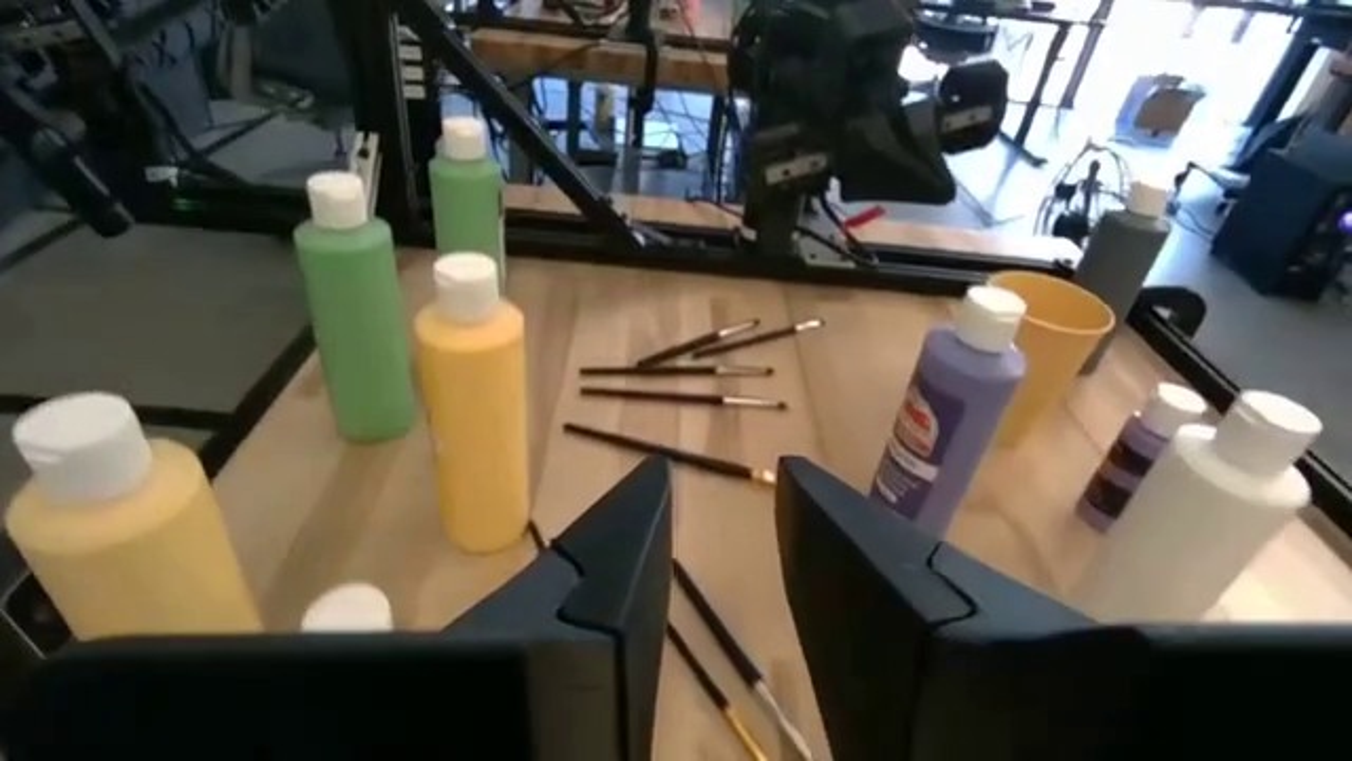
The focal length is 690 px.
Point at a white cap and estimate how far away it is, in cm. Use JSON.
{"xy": [81, 442], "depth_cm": 19.3}
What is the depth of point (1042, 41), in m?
3.48
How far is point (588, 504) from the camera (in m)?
0.41
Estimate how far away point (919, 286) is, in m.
0.68
